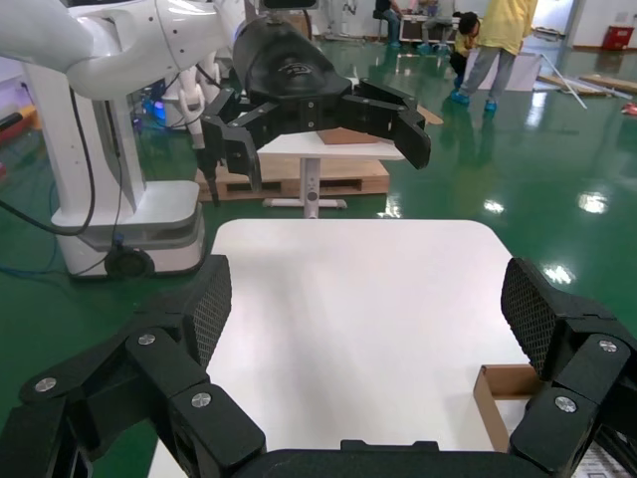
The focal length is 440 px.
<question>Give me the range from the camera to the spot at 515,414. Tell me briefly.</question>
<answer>Somewhere near 51.7 centimetres.</answer>
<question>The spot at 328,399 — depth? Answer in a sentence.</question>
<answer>It's 55.8 centimetres away.</answer>
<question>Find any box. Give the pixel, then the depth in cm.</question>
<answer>497,388, 53.5 centimetres</answer>
